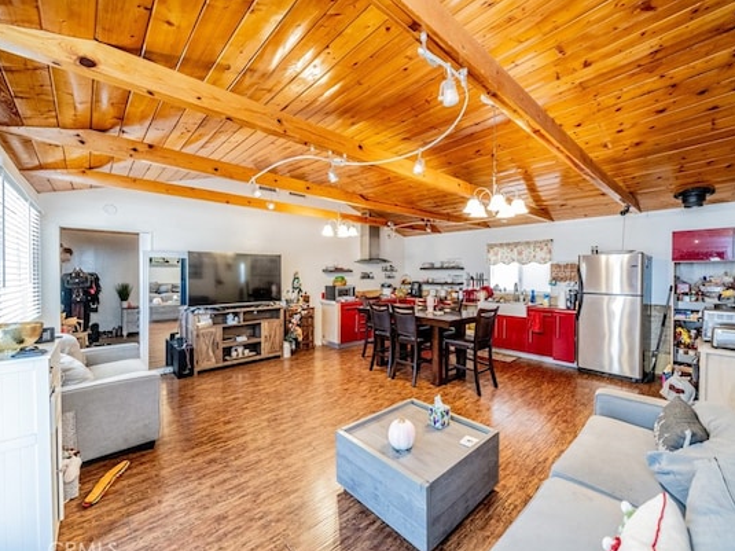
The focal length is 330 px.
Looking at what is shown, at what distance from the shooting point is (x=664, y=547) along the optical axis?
2.67 feet

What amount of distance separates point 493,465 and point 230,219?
5.21 metres

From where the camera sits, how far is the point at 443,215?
5936 mm

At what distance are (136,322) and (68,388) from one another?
230 inches

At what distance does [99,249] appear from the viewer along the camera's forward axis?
7.43m

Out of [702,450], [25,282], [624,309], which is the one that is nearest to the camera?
[702,450]

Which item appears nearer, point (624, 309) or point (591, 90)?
point (591, 90)

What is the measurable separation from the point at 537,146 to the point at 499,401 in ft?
9.05

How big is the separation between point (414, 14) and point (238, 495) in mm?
2848

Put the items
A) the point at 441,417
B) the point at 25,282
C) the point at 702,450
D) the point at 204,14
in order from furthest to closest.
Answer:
the point at 25,282 → the point at 441,417 → the point at 204,14 → the point at 702,450

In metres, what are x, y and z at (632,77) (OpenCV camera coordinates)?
(1.85, -1.38, 2.14)

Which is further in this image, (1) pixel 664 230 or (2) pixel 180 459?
(1) pixel 664 230

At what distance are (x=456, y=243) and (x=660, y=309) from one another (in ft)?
11.8

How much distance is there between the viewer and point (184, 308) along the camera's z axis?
202 inches

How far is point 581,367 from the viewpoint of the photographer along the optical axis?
463 cm

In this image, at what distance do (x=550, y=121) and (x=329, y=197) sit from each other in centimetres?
278

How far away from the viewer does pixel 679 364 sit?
3944 mm

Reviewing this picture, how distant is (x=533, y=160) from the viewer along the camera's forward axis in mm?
3513

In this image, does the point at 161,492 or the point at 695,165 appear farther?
the point at 695,165

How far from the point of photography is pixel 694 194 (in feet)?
11.8

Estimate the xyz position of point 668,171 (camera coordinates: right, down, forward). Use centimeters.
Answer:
(331, -115, 336)

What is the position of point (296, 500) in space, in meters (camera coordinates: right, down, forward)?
(-0.44, 1.44, 2.18)

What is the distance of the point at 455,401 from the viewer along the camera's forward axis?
3622mm
